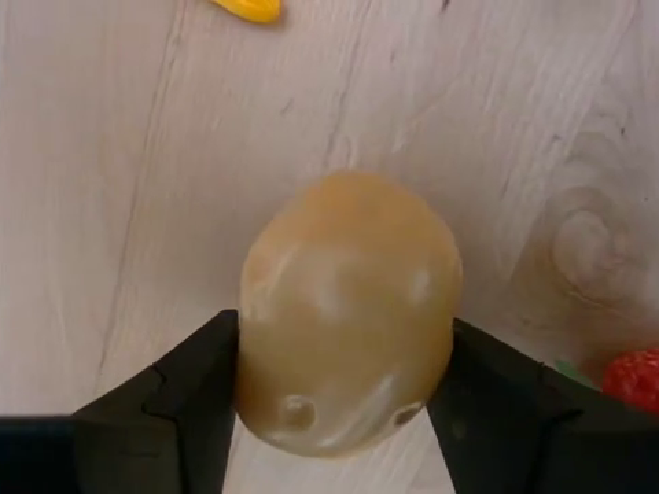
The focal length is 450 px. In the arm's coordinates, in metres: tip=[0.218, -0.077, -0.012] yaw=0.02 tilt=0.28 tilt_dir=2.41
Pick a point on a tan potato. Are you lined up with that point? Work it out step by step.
Tan potato: pixel (349, 314)
Spot straight below the gripper: (318, 328)
Offset right in the picture ≈ 0.009 m
Offset up in the picture ≈ 0.015 m
Picture right, in the arm's axes = (cos(yaw), sin(yaw)) = (cos(0.02), sin(0.02)) = (1.000, 0.020)
Picture up, in the arm's axes = (-sin(yaw), cos(yaw)) = (-0.020, 1.000)
Move = offset right * picture right + offset up * picture up = 0.009 * (1.000, 0.020) + 0.015 * (-0.020, 1.000) = (0.009, 0.015) m
Goal = tip + move = (0.218, -0.077) + (0.009, 0.015) = (0.227, -0.062) m
Distance to move = sqrt(0.009^2 + 0.015^2) = 0.017 m
Lined up (within 0.02 m)? 0.017 < 0.02, so yes
